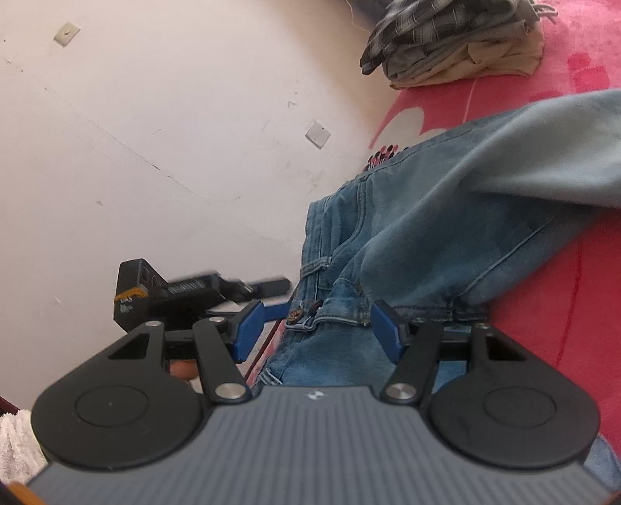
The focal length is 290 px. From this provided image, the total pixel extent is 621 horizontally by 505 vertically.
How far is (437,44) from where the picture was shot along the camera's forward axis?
262 millimetres

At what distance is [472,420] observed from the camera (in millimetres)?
48

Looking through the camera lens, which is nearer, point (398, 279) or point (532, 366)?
point (532, 366)

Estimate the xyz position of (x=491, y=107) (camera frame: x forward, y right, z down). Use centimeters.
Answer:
(25.2, 19.8, -17.7)

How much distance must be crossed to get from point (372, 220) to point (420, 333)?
23.5 centimetres

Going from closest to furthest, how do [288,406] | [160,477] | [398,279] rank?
[160,477] < [288,406] < [398,279]

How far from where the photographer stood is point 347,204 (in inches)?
13.79

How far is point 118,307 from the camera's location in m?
0.23

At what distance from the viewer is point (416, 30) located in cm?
24.9

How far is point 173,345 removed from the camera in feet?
0.29

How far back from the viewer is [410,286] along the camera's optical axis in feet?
0.71

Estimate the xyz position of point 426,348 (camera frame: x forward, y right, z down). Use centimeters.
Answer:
(8.1, 3.3, 2.6)

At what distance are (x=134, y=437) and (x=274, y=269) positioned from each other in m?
1.40

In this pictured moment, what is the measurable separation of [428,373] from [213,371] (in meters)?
0.06

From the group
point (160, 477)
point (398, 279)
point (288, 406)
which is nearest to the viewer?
point (160, 477)

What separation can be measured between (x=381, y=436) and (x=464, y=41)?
0.39 meters

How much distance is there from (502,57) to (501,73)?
0.02 m

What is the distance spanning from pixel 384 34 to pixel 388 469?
444 millimetres

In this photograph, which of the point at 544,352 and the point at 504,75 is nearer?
the point at 544,352

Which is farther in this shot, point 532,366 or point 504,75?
point 504,75

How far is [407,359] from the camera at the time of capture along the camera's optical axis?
0.07 metres

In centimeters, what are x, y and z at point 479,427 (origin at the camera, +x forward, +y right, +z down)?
(4.5, 3.3, 3.3)

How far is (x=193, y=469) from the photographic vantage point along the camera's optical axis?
0.04 metres
